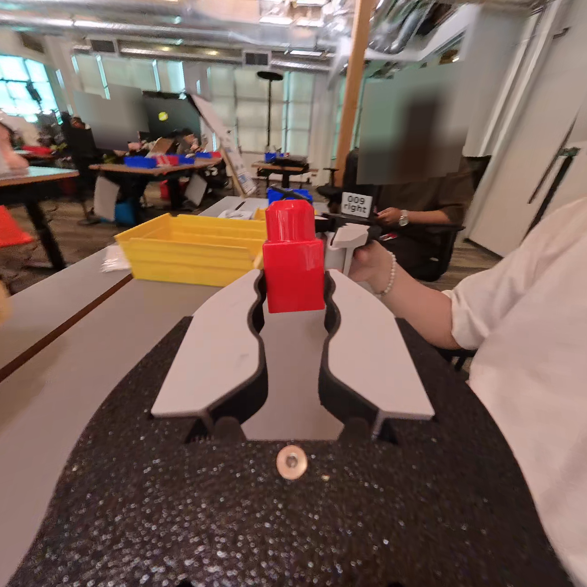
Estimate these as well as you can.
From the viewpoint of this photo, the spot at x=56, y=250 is 2.02 metres away.
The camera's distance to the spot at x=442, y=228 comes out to 1.16 metres.
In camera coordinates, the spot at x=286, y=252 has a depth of 0.12 metres.
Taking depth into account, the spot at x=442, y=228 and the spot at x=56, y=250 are 2.79 metres apart.
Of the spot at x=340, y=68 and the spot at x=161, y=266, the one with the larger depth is the spot at x=340, y=68.
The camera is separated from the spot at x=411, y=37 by 3.99 metres.
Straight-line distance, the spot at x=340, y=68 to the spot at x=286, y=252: 6.55 metres.
